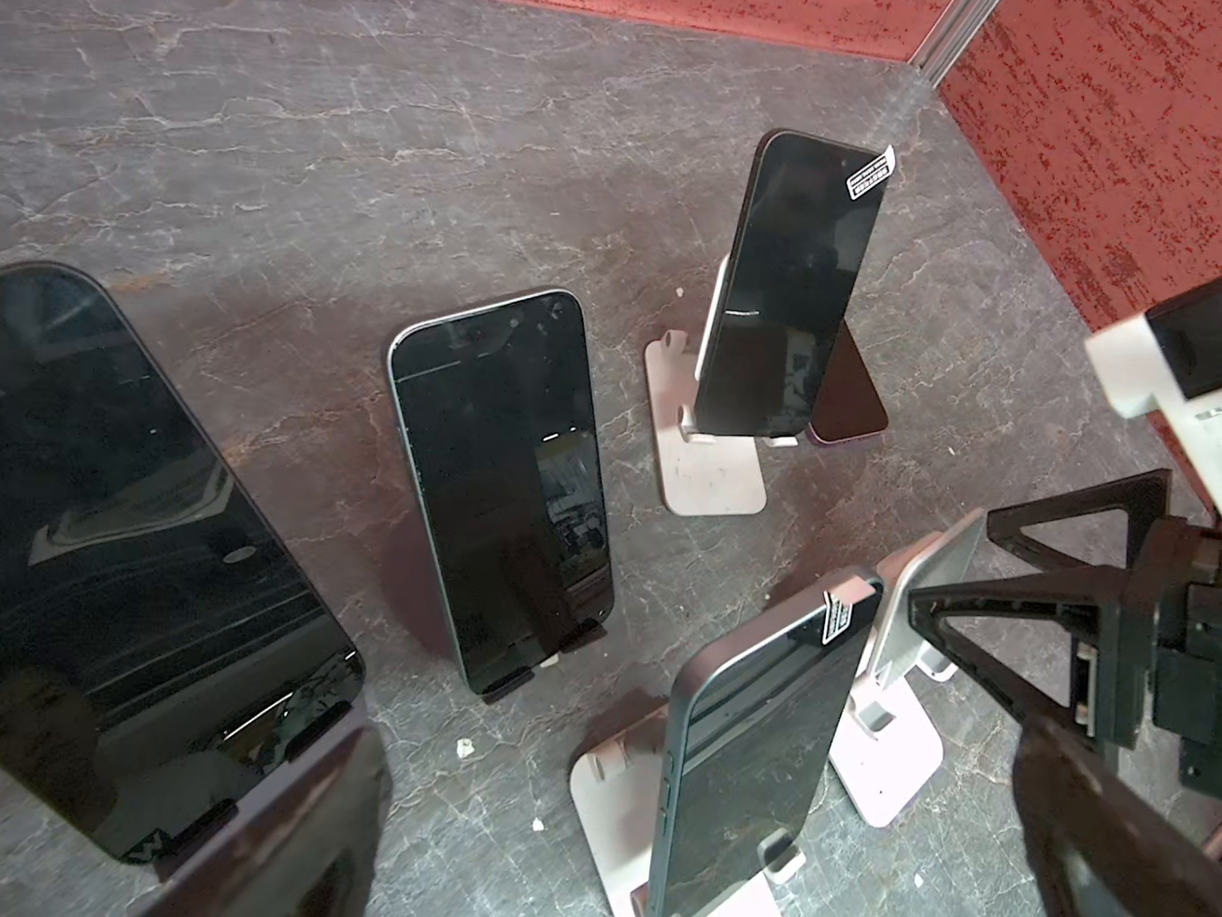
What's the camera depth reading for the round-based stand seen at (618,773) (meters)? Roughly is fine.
0.27
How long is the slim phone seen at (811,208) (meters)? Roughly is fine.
0.14
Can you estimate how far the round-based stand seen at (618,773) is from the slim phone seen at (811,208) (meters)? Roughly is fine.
0.25
